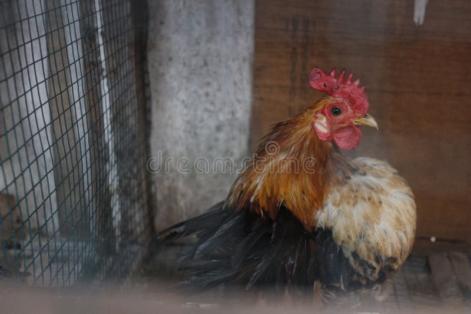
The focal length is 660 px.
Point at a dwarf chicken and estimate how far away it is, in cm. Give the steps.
Location: (307, 207)
Endpoints: (196, 288), (376, 126)
Size in pixels = √((376 - 196)² + (288 - 126)²) = 242 px
Actual size ≈ 23.0 cm
Distance from the camera = focal length · actual size / size in pixels = 660 · 23.0 / 242 = 62.7 cm
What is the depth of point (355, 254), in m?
0.618
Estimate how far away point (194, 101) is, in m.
0.787
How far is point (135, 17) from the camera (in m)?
0.752
